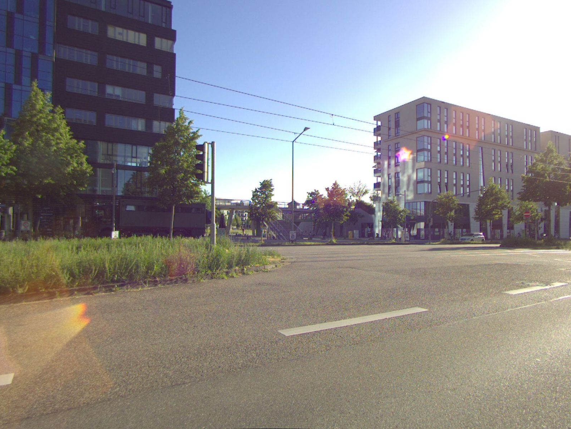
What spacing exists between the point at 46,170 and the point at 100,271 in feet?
69.1

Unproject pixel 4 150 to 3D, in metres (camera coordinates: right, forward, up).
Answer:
(-12.16, 14.84, 2.65)

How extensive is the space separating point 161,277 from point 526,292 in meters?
8.16

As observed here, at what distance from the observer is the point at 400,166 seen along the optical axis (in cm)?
6976

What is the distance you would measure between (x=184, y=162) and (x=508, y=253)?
2455 cm

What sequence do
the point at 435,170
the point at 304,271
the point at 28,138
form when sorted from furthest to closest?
1. the point at 435,170
2. the point at 28,138
3. the point at 304,271

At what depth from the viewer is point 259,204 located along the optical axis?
34711mm

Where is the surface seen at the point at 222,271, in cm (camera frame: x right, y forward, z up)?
(-168, 935, -147)

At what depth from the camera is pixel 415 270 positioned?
11.0 meters

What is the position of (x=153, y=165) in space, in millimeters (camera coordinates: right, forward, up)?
(-10777, 28369, 3808)

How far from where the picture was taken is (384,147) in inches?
2902

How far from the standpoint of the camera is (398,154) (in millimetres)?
70324

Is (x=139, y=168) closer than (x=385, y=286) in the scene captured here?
No

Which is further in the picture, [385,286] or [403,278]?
[403,278]

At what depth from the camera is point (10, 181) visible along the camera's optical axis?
79.5 feet

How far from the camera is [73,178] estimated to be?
2635cm

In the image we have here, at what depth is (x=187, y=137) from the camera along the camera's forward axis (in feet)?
97.4

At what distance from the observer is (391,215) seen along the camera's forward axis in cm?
4303

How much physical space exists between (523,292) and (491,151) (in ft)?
263

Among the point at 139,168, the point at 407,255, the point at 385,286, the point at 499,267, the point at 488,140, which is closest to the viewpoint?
the point at 385,286

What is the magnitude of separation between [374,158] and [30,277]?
74722 millimetres

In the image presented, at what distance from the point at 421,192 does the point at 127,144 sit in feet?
164

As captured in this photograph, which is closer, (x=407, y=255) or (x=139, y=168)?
(x=407, y=255)
